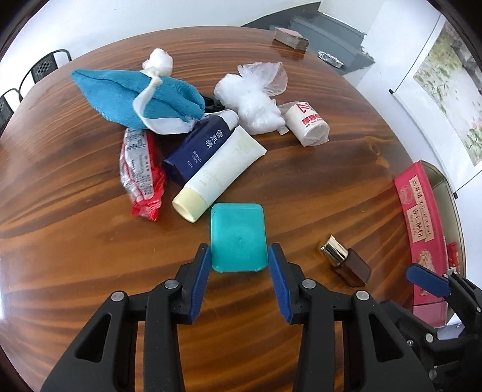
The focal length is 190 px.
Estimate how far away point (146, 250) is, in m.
0.127
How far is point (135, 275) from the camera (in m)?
0.117
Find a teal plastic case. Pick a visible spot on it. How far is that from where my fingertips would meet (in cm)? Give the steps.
Where the fingertips would meet: at (237, 249), depth ~ 13.1 cm
Teal plastic case: at (238, 235), depth ~ 12.6 cm
Forward = object depth - fingertip depth = 12.6 - 13.1 = -0.5 cm
Right of the fingertips ~ 0.1 cm
Down from the fingertips ~ -1.1 cm
Total distance = sqrt(forward**2 + right**2 + down**2) = sqrt((-0.5)**2 + 0.1**2 + (-1.1)**2) = 1.2 cm
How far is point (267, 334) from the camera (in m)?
0.113
